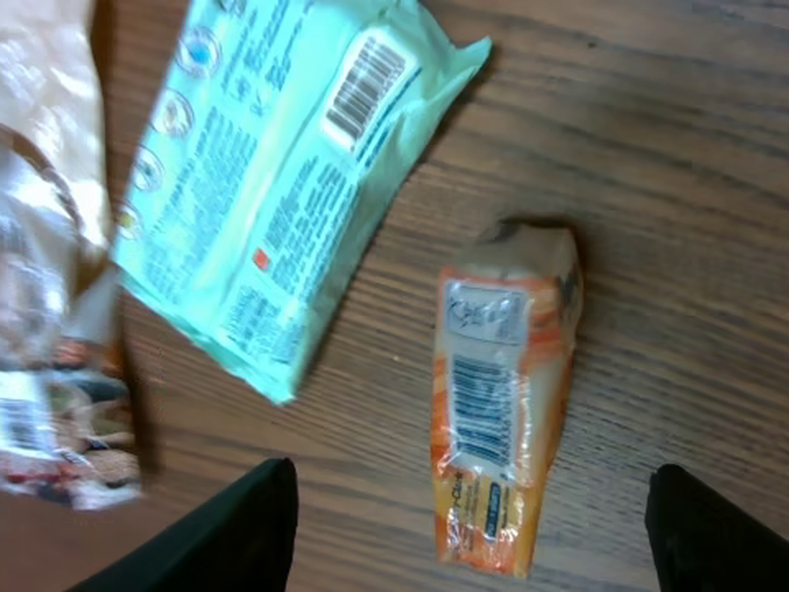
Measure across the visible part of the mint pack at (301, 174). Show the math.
Physical size ≈ 7.0 cm
Edges: (160, 93), (381, 220)
Size in the image = √((381 - 160)² + (220 - 93)²) = 255 px
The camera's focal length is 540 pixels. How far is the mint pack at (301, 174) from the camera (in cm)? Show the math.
Distance = focal length × physical size / size in the image = 540 × 7.0 / 255 = 14.8 cm
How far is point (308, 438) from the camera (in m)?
0.200
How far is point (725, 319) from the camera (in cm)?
14.5
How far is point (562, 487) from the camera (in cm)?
17.4
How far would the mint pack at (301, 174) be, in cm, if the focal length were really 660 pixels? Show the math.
Distance = focal length × physical size / size in the image = 660 × 7.0 / 255 = 18.1 cm
